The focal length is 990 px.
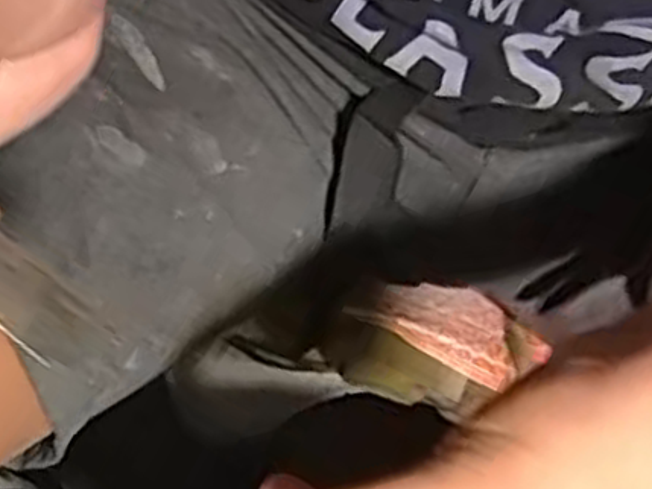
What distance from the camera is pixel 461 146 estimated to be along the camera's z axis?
426 millimetres

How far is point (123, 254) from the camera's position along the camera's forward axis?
1.197ft

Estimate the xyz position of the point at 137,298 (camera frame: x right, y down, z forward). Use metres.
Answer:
(-0.073, 0.021, 0.376)

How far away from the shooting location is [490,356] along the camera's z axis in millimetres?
556

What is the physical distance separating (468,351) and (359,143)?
0.566 feet

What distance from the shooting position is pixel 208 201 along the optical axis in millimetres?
398

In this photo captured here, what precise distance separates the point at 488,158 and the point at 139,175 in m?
0.143

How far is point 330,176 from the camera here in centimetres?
44.7

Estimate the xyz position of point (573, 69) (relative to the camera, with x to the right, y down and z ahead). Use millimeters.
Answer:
(87, -65, 397)

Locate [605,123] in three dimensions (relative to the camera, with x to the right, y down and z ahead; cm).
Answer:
(10.6, -4.8, 42.9)

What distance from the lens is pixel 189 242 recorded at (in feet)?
1.290

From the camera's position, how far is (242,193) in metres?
0.410

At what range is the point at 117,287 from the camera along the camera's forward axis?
366 mm

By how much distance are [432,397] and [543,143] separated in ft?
0.610

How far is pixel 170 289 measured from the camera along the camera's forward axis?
0.392 metres
